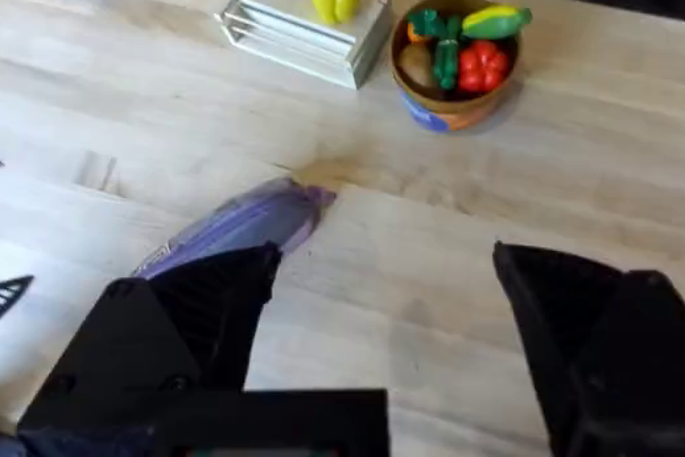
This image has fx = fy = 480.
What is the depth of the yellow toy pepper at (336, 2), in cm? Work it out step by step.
Real span: about 4.8 cm
Opposite edges: (314, 2), (358, 2)
Span in the image = 358 - 314 = 44 px
Distance from the camera = focal length * real span / span in the image = 480 * 4.8 / 44 = 52.4 cm
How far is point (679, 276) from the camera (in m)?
0.524
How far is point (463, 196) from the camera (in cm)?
56.5
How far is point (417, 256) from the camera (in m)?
0.552
